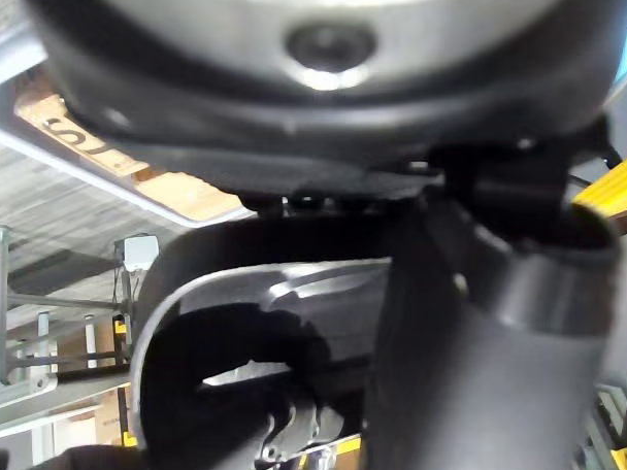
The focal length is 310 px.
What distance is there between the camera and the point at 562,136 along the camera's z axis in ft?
0.17

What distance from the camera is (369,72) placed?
45 mm

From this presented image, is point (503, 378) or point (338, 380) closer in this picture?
point (503, 378)

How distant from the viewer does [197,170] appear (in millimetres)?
65

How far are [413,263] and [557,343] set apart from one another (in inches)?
1.02

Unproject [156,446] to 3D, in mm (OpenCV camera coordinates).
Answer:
(-45, 60, 86)

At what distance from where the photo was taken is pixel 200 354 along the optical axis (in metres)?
0.10

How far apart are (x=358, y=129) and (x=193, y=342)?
8.8 cm

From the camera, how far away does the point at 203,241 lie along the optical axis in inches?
3.53

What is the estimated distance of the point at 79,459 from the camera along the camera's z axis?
0.08 metres

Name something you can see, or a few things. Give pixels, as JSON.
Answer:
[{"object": "housing", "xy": [293, 289]}]

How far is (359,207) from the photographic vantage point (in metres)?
0.09

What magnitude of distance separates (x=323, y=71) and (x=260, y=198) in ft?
0.16

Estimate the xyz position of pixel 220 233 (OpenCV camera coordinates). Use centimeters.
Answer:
(-2.7, 0.0, 8.9)

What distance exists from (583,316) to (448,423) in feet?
0.10

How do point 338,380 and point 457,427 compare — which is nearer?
point 457,427

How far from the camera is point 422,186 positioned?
65mm

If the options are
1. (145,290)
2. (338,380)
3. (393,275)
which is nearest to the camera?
(393,275)
